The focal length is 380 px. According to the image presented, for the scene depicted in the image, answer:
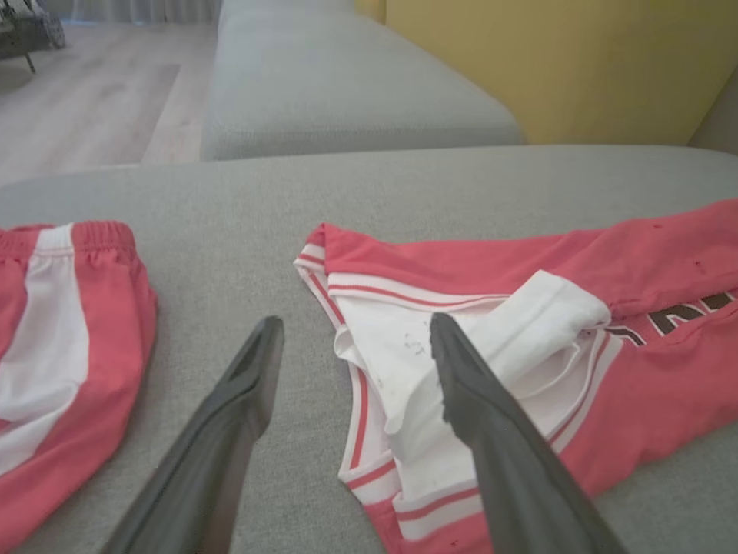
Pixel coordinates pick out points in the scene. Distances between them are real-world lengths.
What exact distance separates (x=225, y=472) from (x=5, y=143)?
175.0 cm

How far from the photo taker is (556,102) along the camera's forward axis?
648mm

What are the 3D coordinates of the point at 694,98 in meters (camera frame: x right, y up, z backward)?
(0.571, 0.313, -0.645)

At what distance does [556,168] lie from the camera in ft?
1.355

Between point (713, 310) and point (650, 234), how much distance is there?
66mm

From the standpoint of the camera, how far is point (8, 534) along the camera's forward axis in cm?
13.3

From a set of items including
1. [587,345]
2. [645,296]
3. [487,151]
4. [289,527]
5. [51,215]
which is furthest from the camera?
[487,151]

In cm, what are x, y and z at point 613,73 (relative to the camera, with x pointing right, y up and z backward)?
(38.4, 32.1, -58.4)

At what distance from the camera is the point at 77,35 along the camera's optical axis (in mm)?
2372

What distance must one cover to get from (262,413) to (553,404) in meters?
0.159

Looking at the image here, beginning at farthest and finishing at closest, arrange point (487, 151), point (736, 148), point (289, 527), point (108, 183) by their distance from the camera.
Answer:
point (736, 148)
point (487, 151)
point (108, 183)
point (289, 527)

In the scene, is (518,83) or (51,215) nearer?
(51,215)

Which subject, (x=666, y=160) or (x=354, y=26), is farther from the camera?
(x=354, y=26)

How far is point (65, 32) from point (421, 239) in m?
3.477

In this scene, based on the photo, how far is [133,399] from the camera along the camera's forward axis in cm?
17.2

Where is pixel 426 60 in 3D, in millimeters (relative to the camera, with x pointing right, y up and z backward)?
(133, 507, -865)

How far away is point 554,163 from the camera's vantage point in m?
0.422

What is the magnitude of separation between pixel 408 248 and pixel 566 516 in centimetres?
21.7

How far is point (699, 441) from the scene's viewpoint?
0.207 meters

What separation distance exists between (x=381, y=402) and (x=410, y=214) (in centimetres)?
18.7

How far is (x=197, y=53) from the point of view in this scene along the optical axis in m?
2.145

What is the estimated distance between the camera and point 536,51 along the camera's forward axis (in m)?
0.668
